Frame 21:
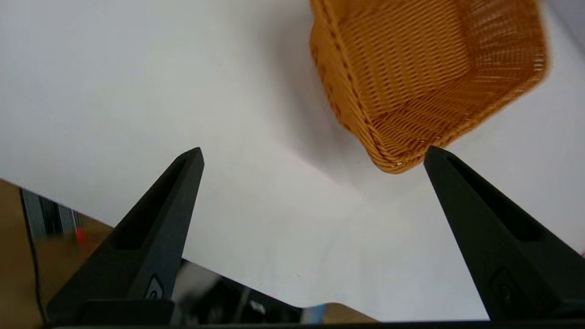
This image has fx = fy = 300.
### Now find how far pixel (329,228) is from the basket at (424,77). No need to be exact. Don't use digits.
twenty-three centimetres

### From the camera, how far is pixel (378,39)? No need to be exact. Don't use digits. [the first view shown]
thirty-five centimetres

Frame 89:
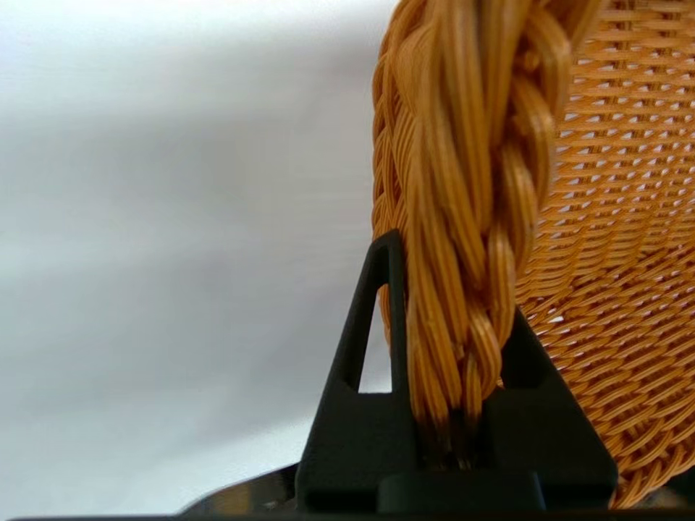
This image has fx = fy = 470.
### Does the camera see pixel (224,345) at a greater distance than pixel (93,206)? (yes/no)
yes

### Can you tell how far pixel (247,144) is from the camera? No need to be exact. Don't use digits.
twenty-one centimetres

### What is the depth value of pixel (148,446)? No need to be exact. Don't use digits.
twenty-four centimetres

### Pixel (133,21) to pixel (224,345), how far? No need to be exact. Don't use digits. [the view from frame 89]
fourteen centimetres

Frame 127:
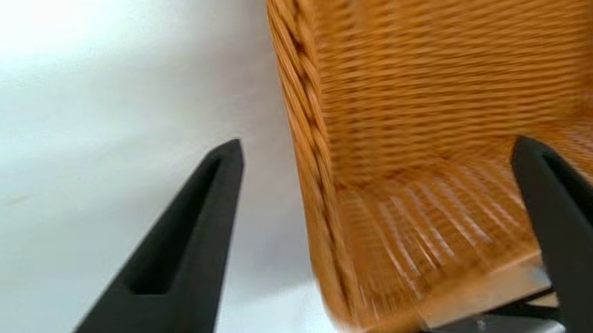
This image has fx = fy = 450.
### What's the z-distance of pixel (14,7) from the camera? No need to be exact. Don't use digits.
twenty centimetres

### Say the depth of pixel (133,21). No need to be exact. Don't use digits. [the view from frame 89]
eighteen centimetres

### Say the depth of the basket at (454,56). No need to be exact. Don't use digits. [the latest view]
twenty-eight centimetres

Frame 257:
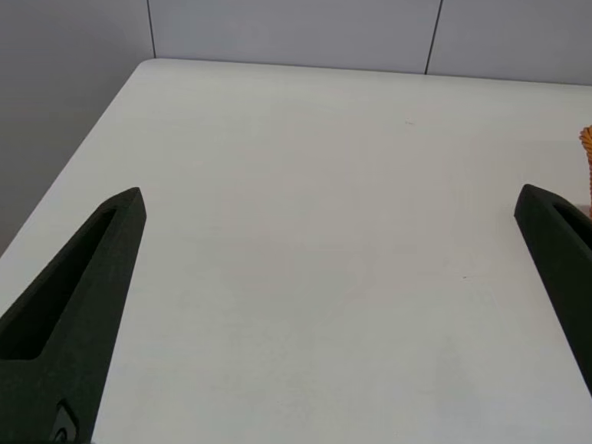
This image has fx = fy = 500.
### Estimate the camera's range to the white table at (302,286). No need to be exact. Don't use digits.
thirty-nine centimetres

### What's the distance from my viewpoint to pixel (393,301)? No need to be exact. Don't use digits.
thirty-eight centimetres

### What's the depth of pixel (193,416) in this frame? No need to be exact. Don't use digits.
thirty centimetres

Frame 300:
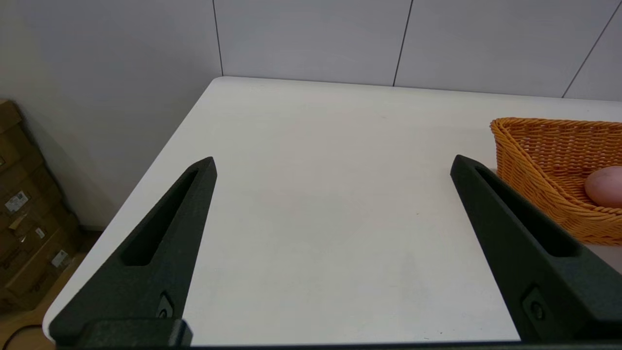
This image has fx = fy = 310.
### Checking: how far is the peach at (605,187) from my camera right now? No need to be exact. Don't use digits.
forty-one centimetres

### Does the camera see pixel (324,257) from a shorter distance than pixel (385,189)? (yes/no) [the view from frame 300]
yes

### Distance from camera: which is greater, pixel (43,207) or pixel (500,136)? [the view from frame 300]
pixel (43,207)

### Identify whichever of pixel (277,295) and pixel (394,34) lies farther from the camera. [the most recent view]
pixel (394,34)

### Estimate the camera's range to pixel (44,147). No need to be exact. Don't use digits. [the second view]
eighteen centimetres

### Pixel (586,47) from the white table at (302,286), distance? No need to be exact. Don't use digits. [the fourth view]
fifty-seven centimetres

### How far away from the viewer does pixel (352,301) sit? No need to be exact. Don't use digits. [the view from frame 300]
thirty-one centimetres

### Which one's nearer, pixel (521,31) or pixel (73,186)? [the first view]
pixel (73,186)

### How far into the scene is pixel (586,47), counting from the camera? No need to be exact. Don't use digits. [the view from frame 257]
sixty-eight centimetres

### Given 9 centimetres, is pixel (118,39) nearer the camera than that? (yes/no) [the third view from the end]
no

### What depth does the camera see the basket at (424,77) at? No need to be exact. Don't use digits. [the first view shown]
thirty-eight centimetres

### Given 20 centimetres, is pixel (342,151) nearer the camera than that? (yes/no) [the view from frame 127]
no

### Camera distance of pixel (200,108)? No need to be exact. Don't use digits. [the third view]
twenty-four centimetres

